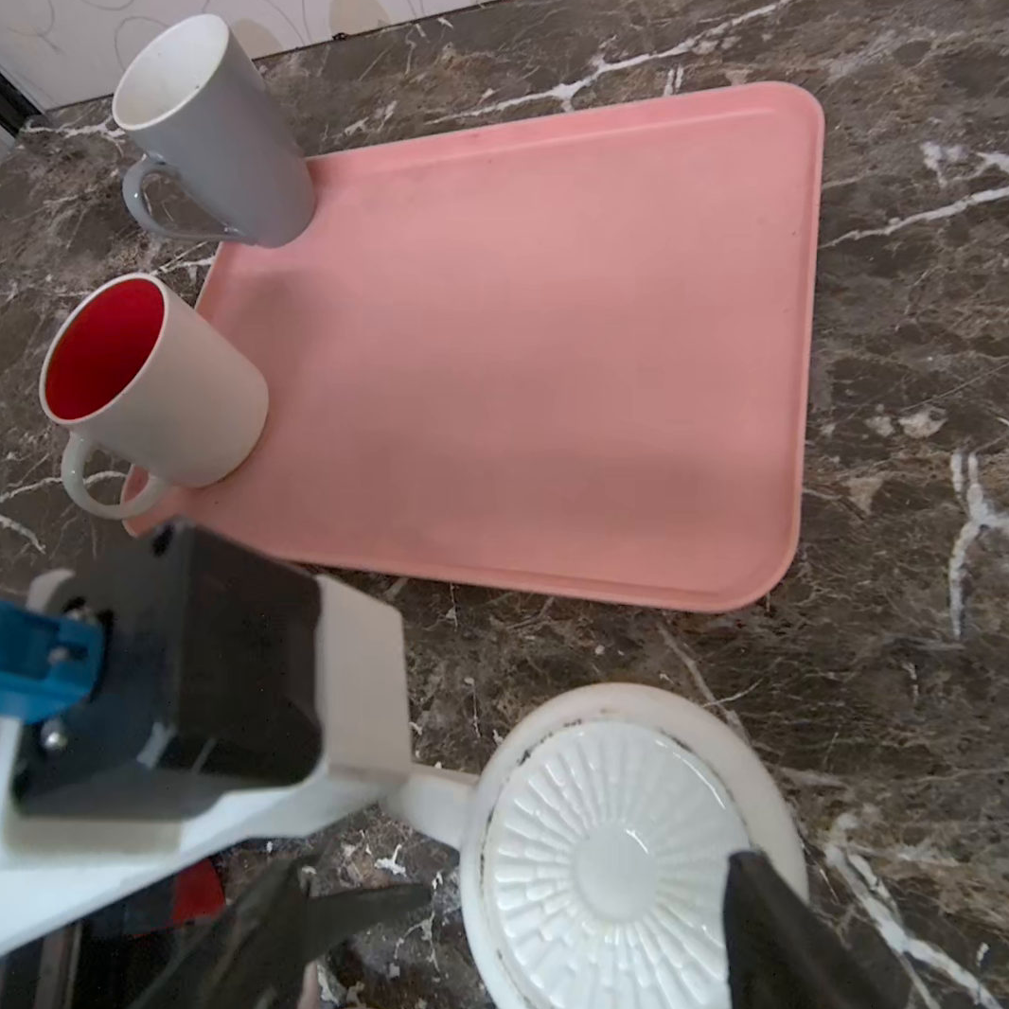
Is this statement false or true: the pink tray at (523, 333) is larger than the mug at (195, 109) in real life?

true

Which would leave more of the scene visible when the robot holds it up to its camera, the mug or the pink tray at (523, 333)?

the mug

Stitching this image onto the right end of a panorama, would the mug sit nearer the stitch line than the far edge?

yes

